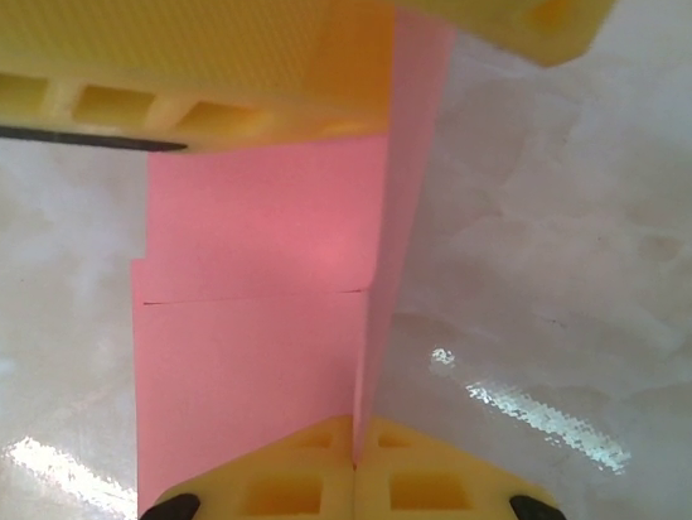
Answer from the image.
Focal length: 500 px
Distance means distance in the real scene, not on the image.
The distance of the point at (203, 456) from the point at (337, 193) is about 6.9 cm.
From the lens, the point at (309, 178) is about 12.0 cm away.
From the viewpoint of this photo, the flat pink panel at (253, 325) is 11.8 cm away.
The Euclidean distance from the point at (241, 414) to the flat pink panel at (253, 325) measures 2.1 cm.
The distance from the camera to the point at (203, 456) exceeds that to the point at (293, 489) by 4.4 cm.
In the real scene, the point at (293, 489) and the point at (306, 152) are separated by 7.6 cm, point to point.
